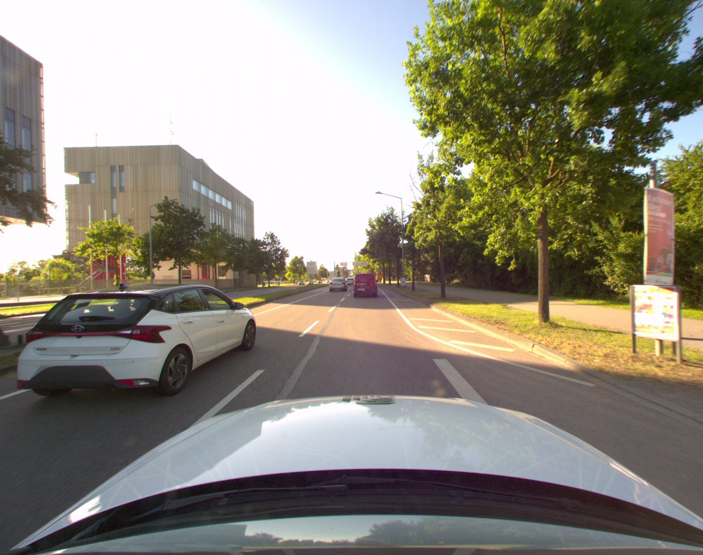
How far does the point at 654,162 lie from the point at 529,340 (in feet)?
12.3

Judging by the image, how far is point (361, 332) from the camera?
9.05m

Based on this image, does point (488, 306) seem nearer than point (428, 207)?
Yes

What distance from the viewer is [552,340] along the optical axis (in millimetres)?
6446

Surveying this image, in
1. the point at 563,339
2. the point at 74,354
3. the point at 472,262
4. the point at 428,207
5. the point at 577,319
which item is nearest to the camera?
the point at 74,354

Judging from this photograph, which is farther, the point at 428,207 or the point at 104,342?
the point at 428,207

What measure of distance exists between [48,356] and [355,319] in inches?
355

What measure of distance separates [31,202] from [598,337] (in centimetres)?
3108

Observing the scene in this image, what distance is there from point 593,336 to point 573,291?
1332 cm

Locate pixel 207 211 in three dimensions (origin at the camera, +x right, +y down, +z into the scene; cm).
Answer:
(-2716, -1233, 6228)

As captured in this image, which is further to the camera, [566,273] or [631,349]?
[566,273]

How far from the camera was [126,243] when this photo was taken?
30.5 metres

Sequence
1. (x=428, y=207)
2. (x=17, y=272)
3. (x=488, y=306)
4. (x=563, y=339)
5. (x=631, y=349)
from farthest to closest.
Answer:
1. (x=17, y=272)
2. (x=428, y=207)
3. (x=488, y=306)
4. (x=563, y=339)
5. (x=631, y=349)

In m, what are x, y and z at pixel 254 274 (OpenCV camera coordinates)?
(-22.18, -0.78, 75.40)

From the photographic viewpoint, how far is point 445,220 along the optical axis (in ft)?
60.9

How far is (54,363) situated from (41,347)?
9.1 inches

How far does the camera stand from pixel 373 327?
32.1 feet

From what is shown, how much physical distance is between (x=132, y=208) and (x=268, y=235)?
99.8ft

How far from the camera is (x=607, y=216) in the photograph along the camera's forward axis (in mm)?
7974

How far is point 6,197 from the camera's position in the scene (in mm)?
19758

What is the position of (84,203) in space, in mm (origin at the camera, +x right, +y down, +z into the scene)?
(-41713, -11415, 52280)

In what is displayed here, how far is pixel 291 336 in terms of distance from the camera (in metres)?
8.44

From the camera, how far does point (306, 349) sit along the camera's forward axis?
6.75 m
